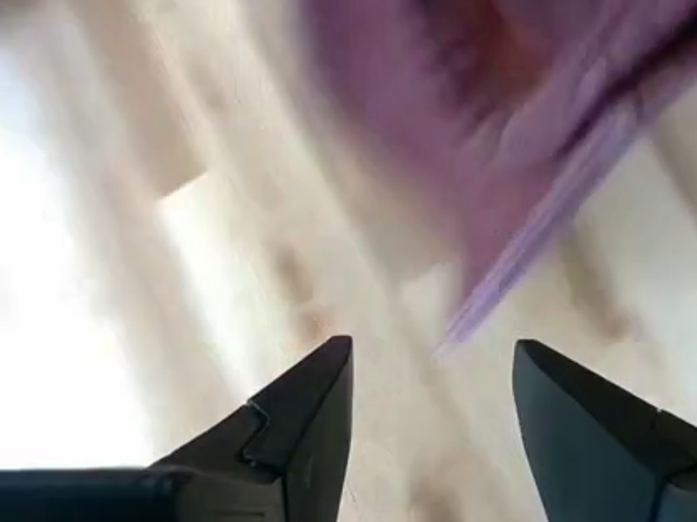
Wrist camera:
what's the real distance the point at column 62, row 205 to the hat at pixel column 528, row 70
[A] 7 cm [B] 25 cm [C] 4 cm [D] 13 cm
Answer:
B
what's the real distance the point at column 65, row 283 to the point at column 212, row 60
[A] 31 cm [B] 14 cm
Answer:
B
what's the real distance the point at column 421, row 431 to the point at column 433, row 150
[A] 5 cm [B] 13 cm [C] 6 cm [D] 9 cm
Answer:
B
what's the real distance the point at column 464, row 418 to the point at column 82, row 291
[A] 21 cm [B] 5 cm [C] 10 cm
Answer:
A
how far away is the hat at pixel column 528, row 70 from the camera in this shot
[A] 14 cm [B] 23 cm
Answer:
B
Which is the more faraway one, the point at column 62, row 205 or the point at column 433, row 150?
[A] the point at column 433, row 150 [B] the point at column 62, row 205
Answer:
B
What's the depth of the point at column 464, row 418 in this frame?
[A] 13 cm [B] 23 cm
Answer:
B
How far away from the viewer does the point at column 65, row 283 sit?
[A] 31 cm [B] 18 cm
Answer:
A
